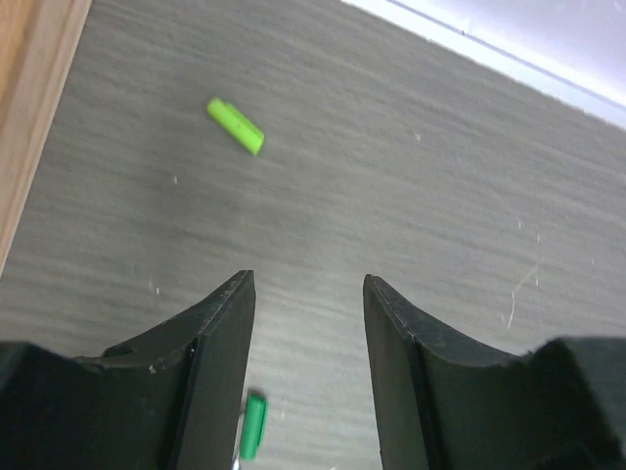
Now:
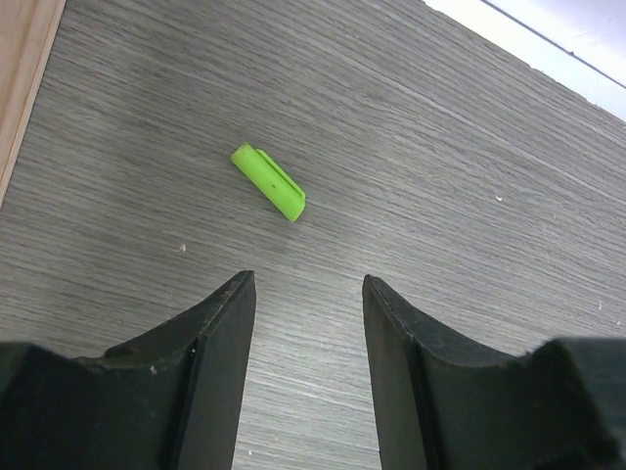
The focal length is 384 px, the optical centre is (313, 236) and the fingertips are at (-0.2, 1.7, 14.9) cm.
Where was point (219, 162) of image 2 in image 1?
[198, 113]
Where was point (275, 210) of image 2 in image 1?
[242, 148]
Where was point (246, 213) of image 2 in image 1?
[221, 151]
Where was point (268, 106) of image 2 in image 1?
[232, 74]
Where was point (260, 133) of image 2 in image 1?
[227, 93]
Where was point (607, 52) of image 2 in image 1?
[487, 29]
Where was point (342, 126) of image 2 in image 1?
[287, 87]
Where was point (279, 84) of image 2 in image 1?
[239, 59]
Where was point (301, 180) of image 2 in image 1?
[260, 126]
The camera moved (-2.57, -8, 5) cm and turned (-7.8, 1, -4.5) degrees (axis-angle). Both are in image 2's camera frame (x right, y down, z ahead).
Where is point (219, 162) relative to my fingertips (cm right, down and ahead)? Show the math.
In image 1: (198, 113)
Lens distortion: small
With the camera's turn undone = (198, 113) rotated by (7.8, -1, 4.5) degrees = (197, 42)
Parallax in y = 42 − 162 = -120 px
Pixels from centre = 42 − 236 = -194 px
Depth = (focal length × move down − pixels from centre × move ahead) / parallax = (384 × (-8) − (-194) × 5) / (-120) = (-3072 − (-970)) / (-120) = -2102 / (-120) = 17.5 cm
Right of the camera = (x − centre x) × depth / focal length = (219 − 313) × 17.5 / 384 = -4.3 cm
Down from the camera = (y − centre y) × depth / focal length = (162 − 236) × 17.5 / 384 = -3.4 cm
Offset = (right, down, depth) − fingertips = (-4.3, -3.4, 17.5) − (-0.2, 1.7, 14.9) = (-4.1, -5.1, 2.6) cm
Between the fingers? no
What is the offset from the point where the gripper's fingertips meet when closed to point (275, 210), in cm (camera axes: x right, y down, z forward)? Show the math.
In image 1: (242, 148)
Lens distortion: small
With the camera's turn undone = (242, 148) rotated by (7.8, -1, 4.5) degrees = (241, 85)
Parallax in y = 85 − 210 = -125 px
Pixels from centre = 85 − 236 = -151 px
Depth = (focal length × move down − pixels from centre × move ahead) / parallax = (384 × (-8) − (-151) × 5) / (-125) = (-3072 − (-755)) / (-125) = -2317 / (-125) = 18.5 cm
Right of the camera = (x − centre x) × depth / focal length = (275 − 313) × 18.5 / 384 = -1.8 cm
Down from the camera = (y − centre y) × depth / focal length = (210 − 236) × 18.5 / 384 = -1.3 cm
Offset = (right, down, depth) − fingertips = (-1.8, -1.3, 18.5) − (-0.2, 1.7, 14.9) = (-1.6, -3.0, 3.6) cm
Between the fingers? no
